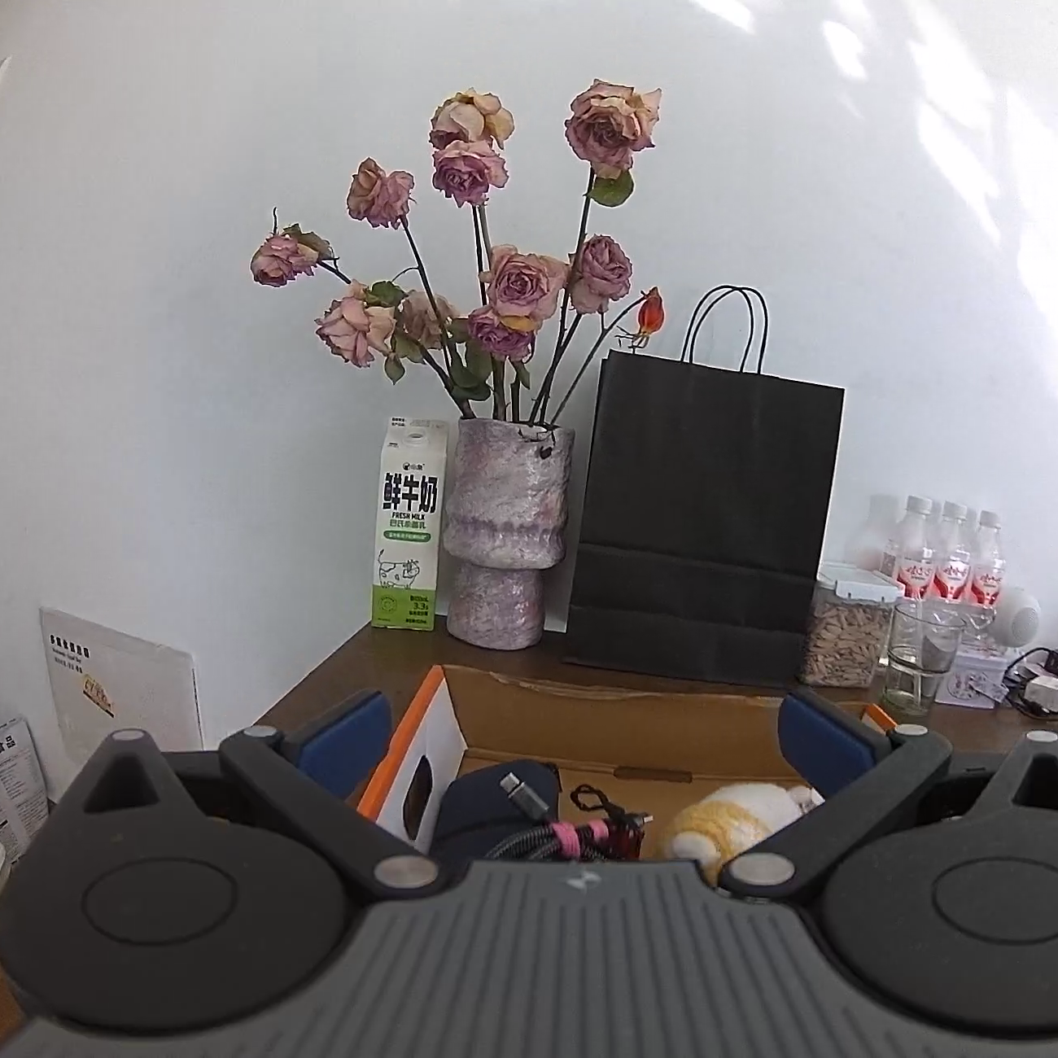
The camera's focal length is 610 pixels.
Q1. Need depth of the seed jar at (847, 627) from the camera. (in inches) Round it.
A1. It's roughly 24in from the lens.

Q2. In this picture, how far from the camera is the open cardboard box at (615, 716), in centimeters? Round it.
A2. 42cm.

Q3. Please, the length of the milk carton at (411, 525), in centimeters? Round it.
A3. I make the milk carton at (411, 525) about 23cm.

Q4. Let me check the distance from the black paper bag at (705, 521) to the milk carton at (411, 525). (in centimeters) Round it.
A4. My estimate is 31cm.

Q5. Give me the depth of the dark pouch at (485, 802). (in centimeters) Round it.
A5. 30cm, roughly.

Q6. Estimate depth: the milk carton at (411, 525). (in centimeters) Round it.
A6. Roughly 64cm.

